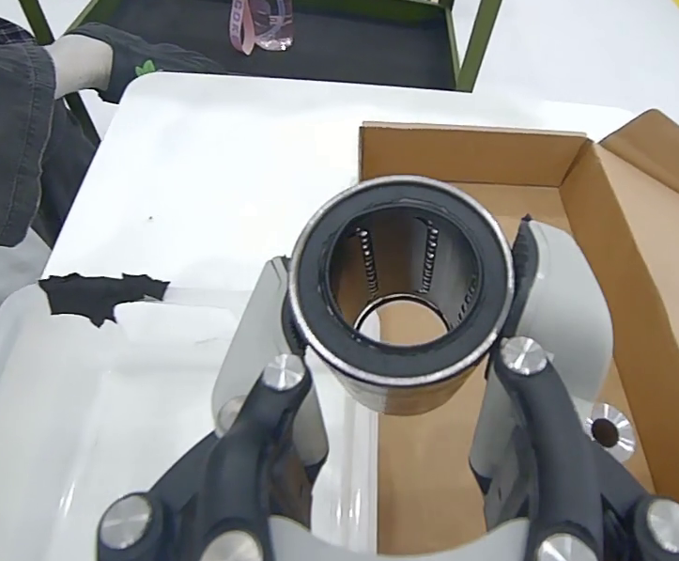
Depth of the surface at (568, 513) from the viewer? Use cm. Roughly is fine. Roughly 6 cm from the viewpoint.
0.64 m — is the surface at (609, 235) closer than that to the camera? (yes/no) Yes
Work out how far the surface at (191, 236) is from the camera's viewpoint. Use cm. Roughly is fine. Roughly 41 cm from the viewpoint.
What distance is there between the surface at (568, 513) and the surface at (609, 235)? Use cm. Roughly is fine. Straight line: 35 cm.
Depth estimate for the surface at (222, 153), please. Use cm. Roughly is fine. I'd estimate 46 cm.
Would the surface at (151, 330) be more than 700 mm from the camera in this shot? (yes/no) No
